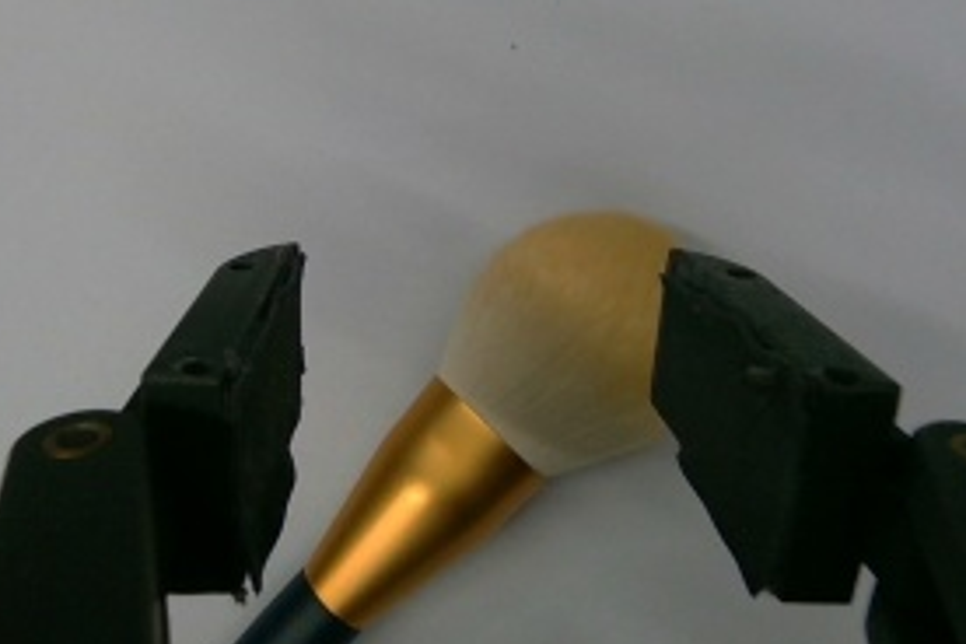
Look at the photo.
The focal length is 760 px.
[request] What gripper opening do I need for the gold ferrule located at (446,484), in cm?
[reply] 2 centimeters
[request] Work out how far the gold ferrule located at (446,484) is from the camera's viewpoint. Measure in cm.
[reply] 14 centimeters
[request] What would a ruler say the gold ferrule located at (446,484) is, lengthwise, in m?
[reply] 0.05 meters
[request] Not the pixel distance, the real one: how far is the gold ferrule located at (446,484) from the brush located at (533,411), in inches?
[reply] 1 inch
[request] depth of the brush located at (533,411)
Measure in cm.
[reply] 14 centimeters
